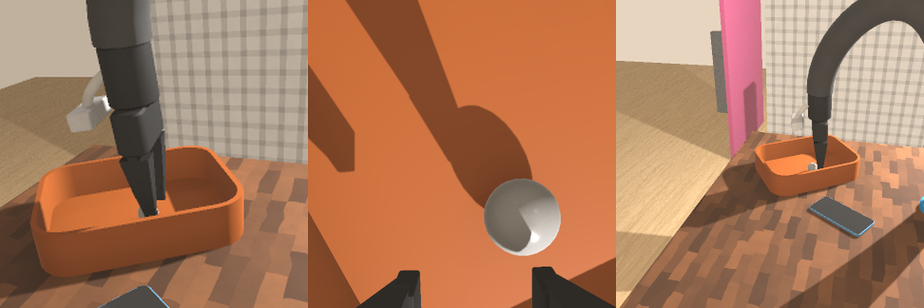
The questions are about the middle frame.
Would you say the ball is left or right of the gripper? Right, no doubt.
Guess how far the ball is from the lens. Approximately 14.5 centimeters.
